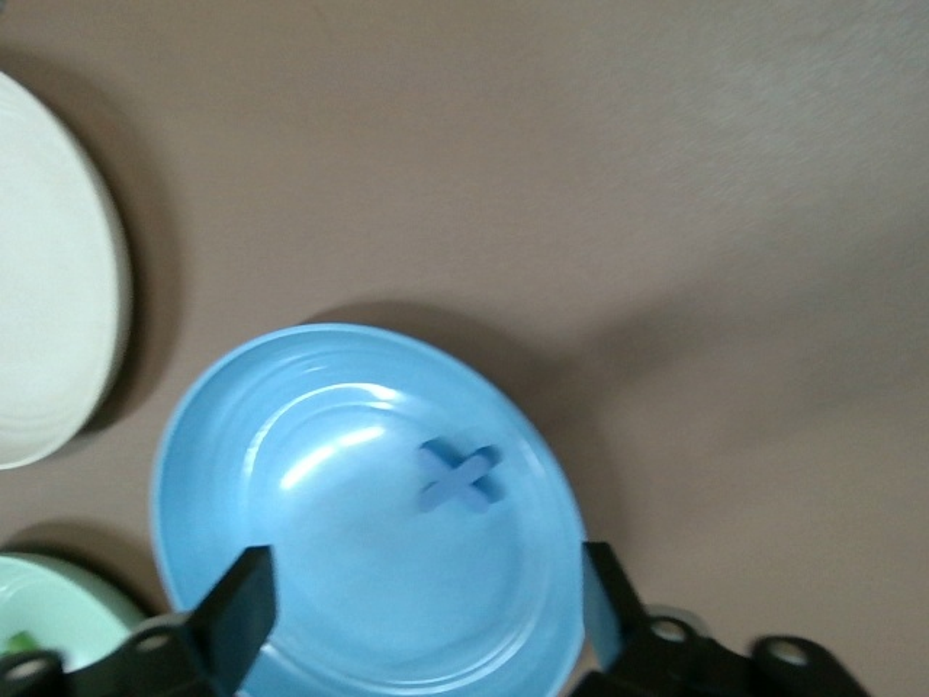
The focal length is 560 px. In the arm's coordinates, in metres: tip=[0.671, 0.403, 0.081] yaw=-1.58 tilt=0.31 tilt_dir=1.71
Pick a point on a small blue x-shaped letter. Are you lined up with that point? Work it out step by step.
Small blue x-shaped letter: at (460, 474)
Going straight down, the gripper lands at: (489, 472)
Error right in the picture ~ -0.012 m
Error up in the picture ~ -0.002 m
Picture right, in the arm's axes = (cos(yaw), sin(yaw)) = (cos(-1.58), sin(-1.58)) = (-0.009, -1.000)
Picture up, in the arm's axes = (-sin(yaw), cos(yaw)) = (1.000, -0.009)
Move = error right * picture right + error up * picture up = -0.012 * (-0.009, -1.000) + (-0.002) * (1.000, -0.009) = (-0.002, 0.012) m
Goal = tip + move = (0.671, 0.403) + (-0.002, 0.012) = (0.669, 0.415) m
Distance to move = sqrt((-0.002)**2 + 0.012**2) = 0.012 m
Lined up (within 0.02 m)? 0.012 < 0.02, so yes
